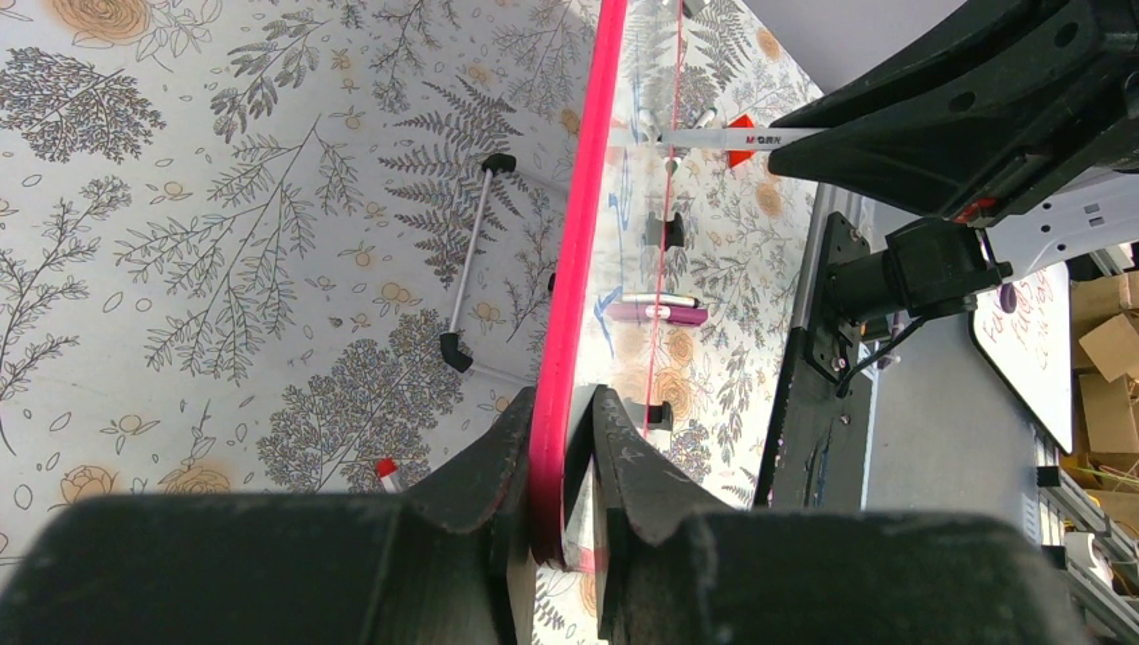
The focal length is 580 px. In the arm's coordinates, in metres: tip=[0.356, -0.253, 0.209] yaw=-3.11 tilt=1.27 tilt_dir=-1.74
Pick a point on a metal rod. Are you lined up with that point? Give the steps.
Metal rod: at (488, 180)
Spot straight below the gripper: (368, 467)
Offset right in the picture ≈ 0.056 m
Offset up in the picture ≈ 0.194 m
Picture right, in the arm's axes = (cos(yaw), sin(yaw)) = (cos(-3.11), sin(-3.11)) = (-1.000, -0.032)
Picture up, in the arm's axes = (-sin(yaw), cos(yaw)) = (0.032, -1.000)
Move = offset right × picture right + offset up × picture up = 0.056 × (-1.000, -0.032) + 0.194 × (0.032, -1.000) = (-0.050, -0.196) m
Target = tip + move = (0.356, -0.253) + (-0.050, -0.196) = (0.306, -0.449) m
Distance to move = √((-0.050)² + (-0.196)²) = 0.202 m
Lined up (within 0.02 m)? 0.202 ≥ 0.02, so no
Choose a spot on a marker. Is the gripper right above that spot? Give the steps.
Marker: at (386, 466)
Spot straight below the gripper: (368, 467)
Offset right in the picture ≈ 0.009 m
Offset up in the picture ≈ 0.001 m
Picture right, in the arm's axes = (cos(yaw), sin(yaw)) = (cos(-3.11), sin(-3.11)) = (-1.000, -0.032)
Picture up, in the arm's axes = (-sin(yaw), cos(yaw)) = (0.032, -1.000)
Move = offset right × picture right + offset up × picture up = 0.009 × (-1.000, -0.032) + 0.001 × (0.032, -1.000) = (-0.009, -0.001) m
Target = tip + move = (0.356, -0.253) + (-0.009, -0.001) = (0.347, -0.254) m
Distance to move = √((-0.009)² + (-0.001)²) = 0.009 m
Lined up (within 0.02 m)? 0.009 < 0.02, so yes
